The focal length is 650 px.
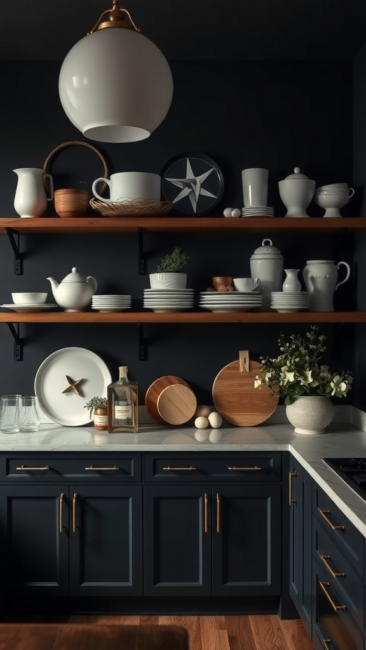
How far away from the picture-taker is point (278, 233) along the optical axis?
3.44 metres

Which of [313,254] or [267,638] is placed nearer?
[267,638]

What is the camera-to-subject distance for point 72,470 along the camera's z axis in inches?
116

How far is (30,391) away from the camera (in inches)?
136

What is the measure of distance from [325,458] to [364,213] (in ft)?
4.39

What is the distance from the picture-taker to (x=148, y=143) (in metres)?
3.41

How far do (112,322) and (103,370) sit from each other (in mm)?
266

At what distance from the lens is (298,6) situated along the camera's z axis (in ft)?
9.05

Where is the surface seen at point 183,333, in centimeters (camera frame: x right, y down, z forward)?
(0, 5, 346)

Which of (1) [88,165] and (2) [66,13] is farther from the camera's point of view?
(1) [88,165]

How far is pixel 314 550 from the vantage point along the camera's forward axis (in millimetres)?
2510

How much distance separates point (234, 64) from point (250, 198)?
2.48ft

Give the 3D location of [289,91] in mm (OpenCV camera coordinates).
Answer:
(558, -1227, 3414)

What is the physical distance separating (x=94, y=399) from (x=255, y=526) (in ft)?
3.25

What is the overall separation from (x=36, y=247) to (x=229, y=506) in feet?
5.42

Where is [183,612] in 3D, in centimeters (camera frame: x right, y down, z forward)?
(0, 136, 306)

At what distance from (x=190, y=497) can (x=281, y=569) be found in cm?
52

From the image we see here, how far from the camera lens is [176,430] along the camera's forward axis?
3.25 m

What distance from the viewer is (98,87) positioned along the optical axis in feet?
4.24

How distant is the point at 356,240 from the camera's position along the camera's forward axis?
337 cm
